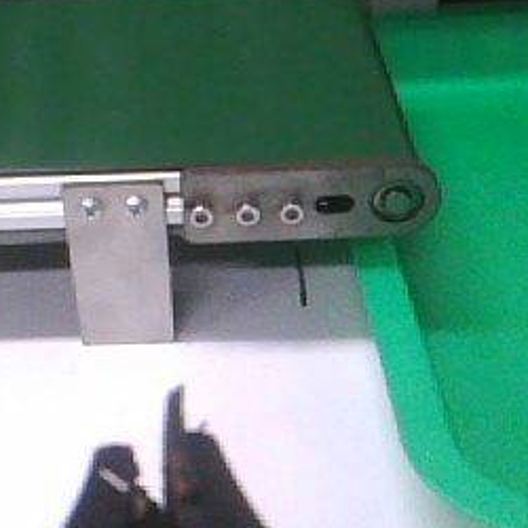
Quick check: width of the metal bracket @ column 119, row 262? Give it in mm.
About 34 millimetres across.
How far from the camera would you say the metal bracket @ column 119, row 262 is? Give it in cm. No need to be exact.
The camera is 35 centimetres from the metal bracket @ column 119, row 262.
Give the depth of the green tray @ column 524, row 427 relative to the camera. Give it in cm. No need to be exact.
33 centimetres from the camera.
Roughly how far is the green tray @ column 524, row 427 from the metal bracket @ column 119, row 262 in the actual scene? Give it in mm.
About 139 millimetres apart.
